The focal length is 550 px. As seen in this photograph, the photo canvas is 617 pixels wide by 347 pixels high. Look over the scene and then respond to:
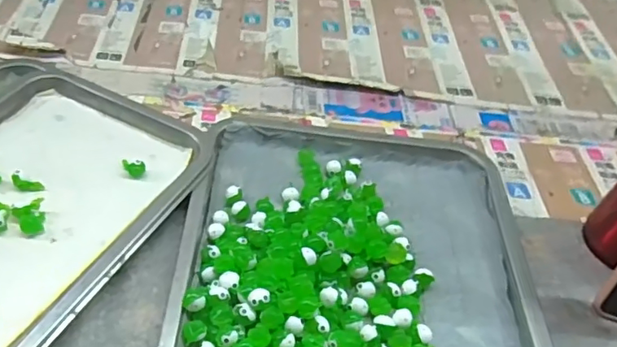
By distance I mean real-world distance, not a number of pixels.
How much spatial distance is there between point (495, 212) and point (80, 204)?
34.4cm

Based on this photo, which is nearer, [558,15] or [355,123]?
[355,123]

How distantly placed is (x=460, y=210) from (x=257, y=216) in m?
0.180

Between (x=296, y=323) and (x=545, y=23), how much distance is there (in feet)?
1.959

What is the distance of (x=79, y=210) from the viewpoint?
1.403 ft

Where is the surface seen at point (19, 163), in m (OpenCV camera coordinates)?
(-0.249, -0.010, 0.442)

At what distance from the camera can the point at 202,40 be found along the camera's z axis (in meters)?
0.636

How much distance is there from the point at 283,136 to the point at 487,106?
240 millimetres

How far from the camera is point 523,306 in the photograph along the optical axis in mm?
421

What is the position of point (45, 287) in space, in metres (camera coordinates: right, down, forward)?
(-0.192, 0.083, 0.371)

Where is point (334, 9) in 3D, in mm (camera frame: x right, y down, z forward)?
(26, -203, 729)

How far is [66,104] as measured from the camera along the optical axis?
1.642ft

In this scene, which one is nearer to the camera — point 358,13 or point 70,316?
point 70,316

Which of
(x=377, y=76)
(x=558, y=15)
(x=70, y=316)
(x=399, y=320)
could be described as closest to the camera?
(x=70, y=316)

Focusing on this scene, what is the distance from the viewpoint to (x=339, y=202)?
46.7 cm

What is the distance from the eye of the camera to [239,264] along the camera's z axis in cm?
39.6

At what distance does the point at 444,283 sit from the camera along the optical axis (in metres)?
0.442

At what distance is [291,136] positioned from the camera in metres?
0.525

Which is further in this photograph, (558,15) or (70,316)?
(558,15)

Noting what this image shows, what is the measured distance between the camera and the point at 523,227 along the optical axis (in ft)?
1.695

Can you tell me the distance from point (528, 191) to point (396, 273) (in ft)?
0.611

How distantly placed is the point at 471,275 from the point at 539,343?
0.243 ft

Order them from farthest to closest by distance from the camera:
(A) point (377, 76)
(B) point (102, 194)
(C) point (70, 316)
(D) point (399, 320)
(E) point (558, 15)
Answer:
(E) point (558, 15) > (A) point (377, 76) > (B) point (102, 194) > (D) point (399, 320) > (C) point (70, 316)
